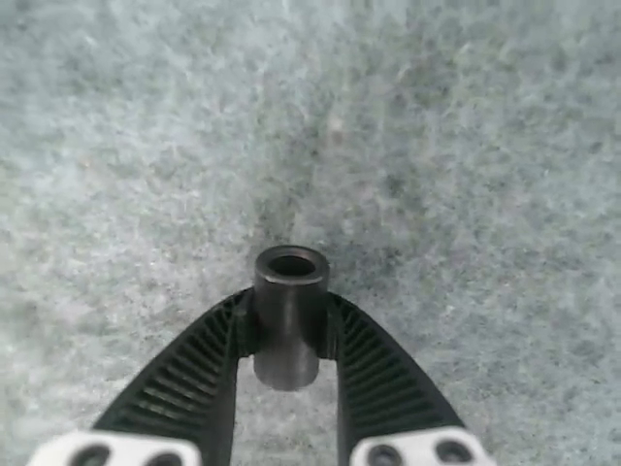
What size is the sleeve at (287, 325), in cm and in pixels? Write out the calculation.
Actual size ≈ 3.9 cm
Endpoints: (286, 390), (290, 246)
Apparent size = √((290 - 286)² + (390 - 246)²) = 144 px
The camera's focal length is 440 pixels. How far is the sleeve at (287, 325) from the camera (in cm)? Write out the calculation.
Depth = focal length × actual size / apparent size = 440 × 3.9 / 144 = 11.9 cm
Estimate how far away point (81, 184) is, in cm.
12.2
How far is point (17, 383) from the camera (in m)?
0.140
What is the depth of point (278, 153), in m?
0.119
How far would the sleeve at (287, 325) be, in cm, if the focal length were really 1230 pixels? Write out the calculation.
Depth = focal length × actual size / apparent size = 1230 × 3.9 / 144 = 33.3 cm
